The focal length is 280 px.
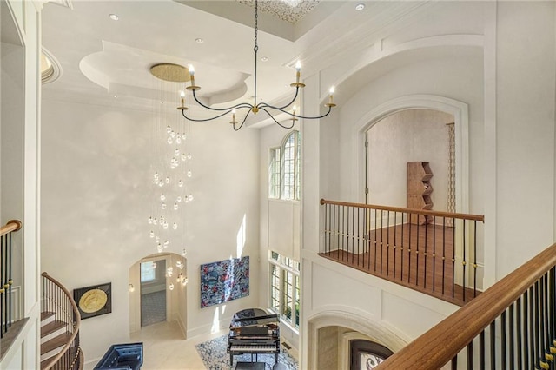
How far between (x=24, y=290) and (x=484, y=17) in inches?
182

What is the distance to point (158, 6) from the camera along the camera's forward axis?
292cm

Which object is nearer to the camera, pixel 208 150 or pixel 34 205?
pixel 34 205

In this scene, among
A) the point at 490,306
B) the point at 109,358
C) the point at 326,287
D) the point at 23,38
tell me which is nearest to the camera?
the point at 490,306

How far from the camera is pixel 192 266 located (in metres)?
7.73

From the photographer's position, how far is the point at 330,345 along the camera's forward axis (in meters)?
4.69

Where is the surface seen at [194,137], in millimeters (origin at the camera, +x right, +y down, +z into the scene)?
(-2319, -1310, 7645)

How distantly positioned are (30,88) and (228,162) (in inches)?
235

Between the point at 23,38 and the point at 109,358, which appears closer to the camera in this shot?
the point at 23,38

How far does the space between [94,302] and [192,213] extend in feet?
9.86

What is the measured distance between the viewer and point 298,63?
243 cm

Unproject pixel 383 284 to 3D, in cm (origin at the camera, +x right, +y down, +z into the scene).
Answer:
(130, 122, 340)

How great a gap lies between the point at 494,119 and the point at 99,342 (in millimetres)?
8577

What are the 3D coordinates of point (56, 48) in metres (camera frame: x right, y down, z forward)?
(-3.06, -1.89, 3.81)

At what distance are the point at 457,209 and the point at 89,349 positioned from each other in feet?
26.5

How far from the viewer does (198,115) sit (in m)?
7.40

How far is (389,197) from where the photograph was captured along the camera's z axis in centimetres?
642

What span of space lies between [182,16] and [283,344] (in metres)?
7.75

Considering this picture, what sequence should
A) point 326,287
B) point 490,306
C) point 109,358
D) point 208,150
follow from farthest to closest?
point 208,150, point 109,358, point 326,287, point 490,306

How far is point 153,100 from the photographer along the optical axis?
259 inches

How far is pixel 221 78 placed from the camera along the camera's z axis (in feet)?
18.7

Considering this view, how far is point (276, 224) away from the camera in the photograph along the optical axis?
803 cm

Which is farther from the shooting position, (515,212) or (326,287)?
(326,287)
